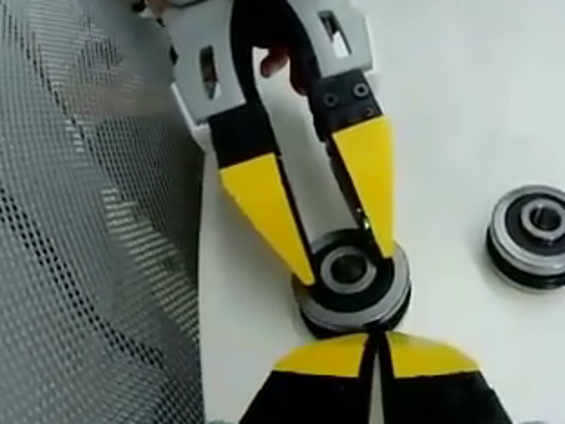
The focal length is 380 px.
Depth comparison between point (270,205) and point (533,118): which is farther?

point (533,118)

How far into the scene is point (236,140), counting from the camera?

13.3cm

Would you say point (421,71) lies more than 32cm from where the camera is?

nope

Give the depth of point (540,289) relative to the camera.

11.5cm

